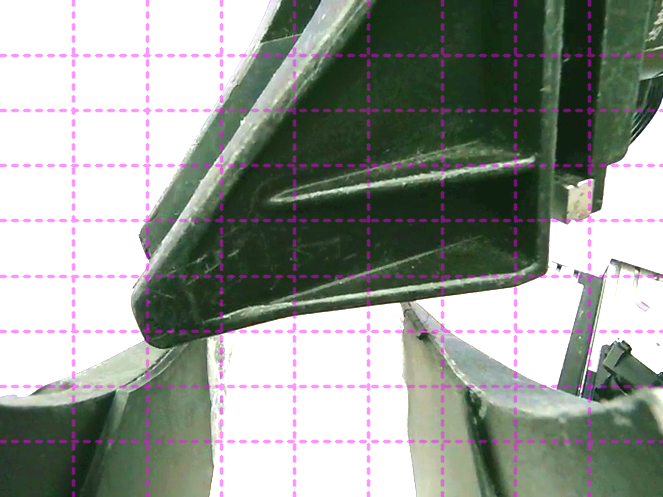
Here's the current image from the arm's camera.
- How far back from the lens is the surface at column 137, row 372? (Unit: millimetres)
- Somewhere near 83 mm.
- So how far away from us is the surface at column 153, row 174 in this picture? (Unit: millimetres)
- Its depth is about 784 mm.
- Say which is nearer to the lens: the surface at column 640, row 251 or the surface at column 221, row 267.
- I'd say the surface at column 221, row 267.
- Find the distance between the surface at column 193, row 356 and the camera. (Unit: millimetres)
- I'd say 101 mm.
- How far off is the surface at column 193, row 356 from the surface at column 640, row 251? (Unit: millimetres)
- About 867 mm.
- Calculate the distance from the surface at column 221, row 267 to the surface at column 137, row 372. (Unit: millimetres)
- approx 25 mm
